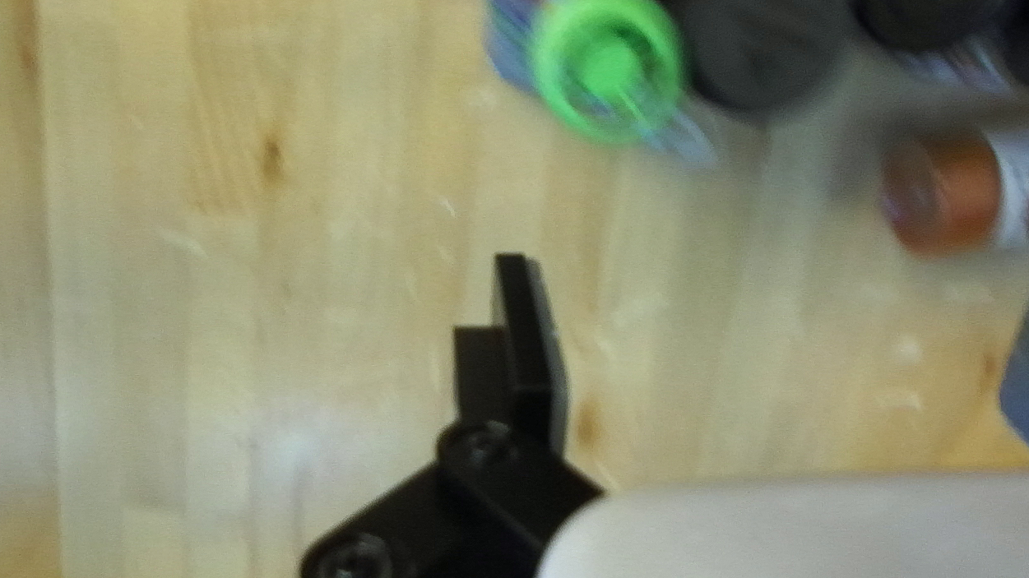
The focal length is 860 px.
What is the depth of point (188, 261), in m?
0.356
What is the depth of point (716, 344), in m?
0.367
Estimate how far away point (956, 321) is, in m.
0.363
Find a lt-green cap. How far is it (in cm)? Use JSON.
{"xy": [604, 39], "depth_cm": 18.3}
